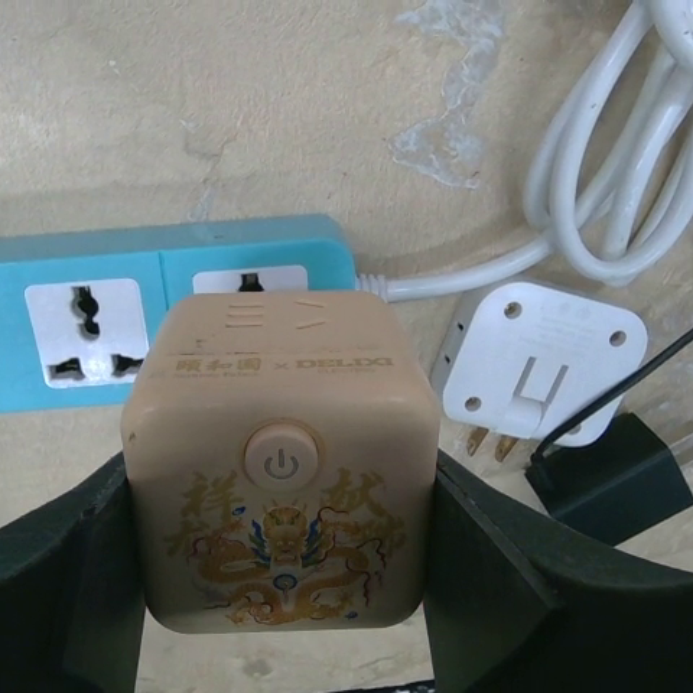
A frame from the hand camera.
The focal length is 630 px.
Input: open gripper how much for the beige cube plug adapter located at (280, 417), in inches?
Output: 2.2 inches
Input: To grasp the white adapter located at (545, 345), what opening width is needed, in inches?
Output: 2.4 inches
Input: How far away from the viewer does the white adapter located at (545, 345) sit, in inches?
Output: 8.4 inches
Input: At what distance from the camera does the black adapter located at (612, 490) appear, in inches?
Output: 8.9 inches
